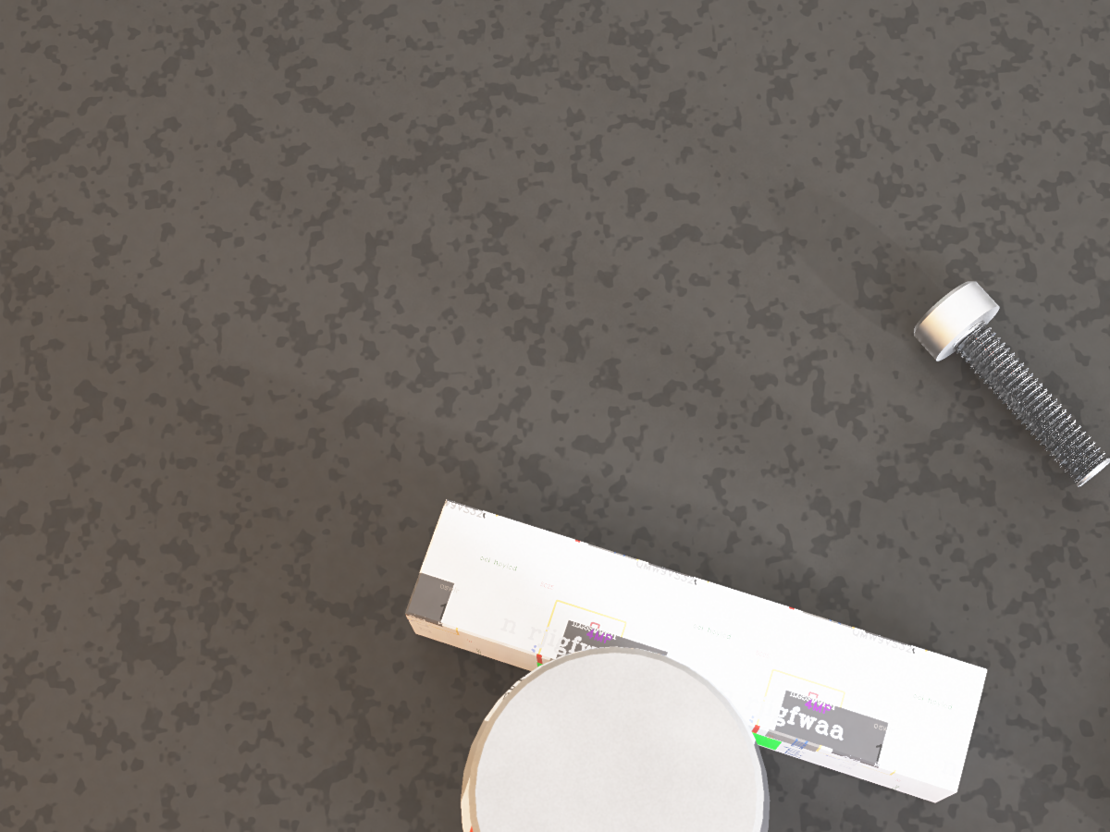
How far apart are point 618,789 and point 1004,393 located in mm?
252

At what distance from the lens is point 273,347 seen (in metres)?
0.64

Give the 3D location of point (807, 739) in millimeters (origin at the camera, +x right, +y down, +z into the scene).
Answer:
(84, 108, 552)

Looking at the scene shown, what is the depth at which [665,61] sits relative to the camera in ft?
2.22

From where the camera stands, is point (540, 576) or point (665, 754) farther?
point (540, 576)

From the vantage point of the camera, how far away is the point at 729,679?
55.9 centimetres

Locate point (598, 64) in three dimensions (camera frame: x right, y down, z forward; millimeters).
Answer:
(18, -144, 677)

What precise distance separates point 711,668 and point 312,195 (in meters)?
0.25

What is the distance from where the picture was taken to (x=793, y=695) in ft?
1.83

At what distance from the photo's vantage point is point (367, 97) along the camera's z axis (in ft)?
2.21

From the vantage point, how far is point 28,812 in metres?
0.59

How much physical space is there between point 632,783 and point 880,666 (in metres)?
0.15

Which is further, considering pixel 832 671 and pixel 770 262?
pixel 770 262

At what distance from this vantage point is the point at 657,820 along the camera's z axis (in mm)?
438

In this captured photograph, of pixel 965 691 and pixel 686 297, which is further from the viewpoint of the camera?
pixel 686 297

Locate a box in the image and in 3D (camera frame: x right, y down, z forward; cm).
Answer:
(713, 630), at (5.4, 7.3, 56.4)

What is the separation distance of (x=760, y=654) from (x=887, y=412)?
120 mm

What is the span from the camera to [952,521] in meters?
0.61
